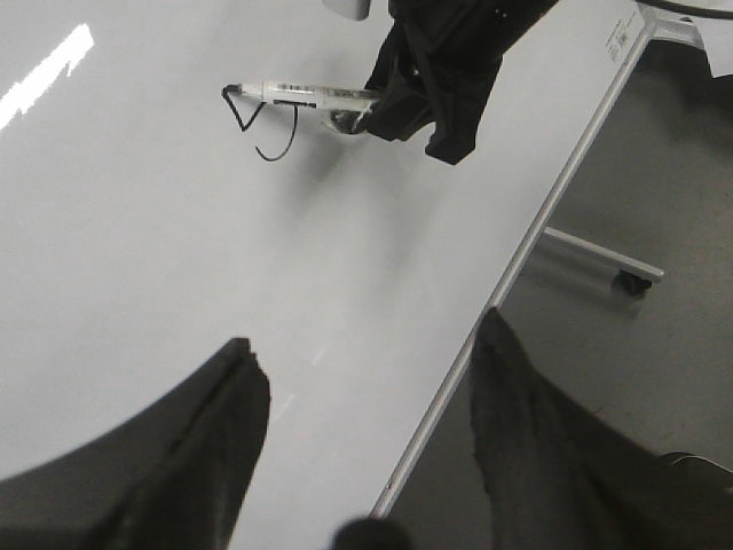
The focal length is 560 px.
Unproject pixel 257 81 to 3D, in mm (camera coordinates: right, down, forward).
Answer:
(-74, -112, 376)

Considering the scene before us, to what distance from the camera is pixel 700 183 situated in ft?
4.50

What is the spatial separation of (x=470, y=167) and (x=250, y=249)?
22.4cm

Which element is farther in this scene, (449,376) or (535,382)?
(449,376)

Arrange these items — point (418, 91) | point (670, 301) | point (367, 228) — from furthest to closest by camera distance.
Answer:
1. point (670, 301)
2. point (367, 228)
3. point (418, 91)

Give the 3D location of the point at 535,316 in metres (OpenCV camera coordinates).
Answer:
(0.376, 0.151, 1.261)

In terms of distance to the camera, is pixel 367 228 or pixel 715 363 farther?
pixel 715 363

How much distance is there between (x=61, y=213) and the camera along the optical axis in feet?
1.02

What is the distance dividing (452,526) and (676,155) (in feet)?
3.40

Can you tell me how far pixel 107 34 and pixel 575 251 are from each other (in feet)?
3.64

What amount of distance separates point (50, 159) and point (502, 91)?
38.0cm

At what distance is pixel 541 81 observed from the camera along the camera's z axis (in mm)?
557

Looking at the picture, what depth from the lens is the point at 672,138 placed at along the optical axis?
1449mm

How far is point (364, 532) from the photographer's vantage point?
0.13m

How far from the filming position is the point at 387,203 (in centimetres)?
45.1

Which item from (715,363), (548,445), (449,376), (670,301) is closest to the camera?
(548,445)

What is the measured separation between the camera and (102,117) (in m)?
0.32

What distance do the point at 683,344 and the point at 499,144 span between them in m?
0.89

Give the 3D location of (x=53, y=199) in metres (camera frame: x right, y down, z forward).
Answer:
(-0.171, -0.027, 0.308)

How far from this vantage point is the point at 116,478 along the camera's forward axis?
68mm

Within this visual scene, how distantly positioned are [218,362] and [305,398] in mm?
326

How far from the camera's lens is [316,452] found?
0.43m

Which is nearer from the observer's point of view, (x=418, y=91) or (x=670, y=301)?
(x=418, y=91)
